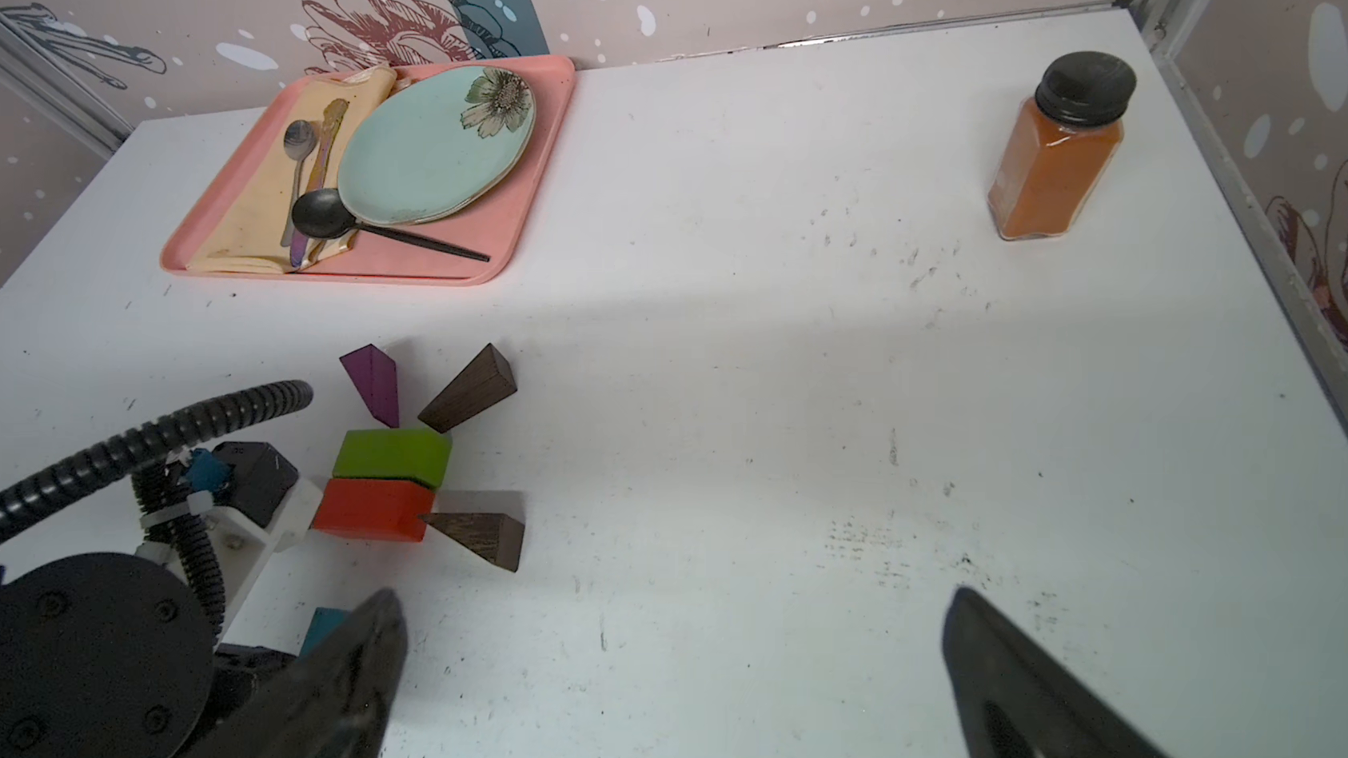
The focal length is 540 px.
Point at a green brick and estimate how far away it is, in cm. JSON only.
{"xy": [383, 456], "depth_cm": 34.4}
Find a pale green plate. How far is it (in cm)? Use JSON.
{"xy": [441, 142], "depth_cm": 52.7}
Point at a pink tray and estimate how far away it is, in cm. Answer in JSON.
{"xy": [489, 225], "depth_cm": 46.7}
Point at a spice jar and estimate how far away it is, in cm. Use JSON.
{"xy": [1065, 136], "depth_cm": 29.5}
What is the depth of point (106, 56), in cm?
64.0
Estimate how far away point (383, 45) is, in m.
0.60
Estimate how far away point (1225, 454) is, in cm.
28.0
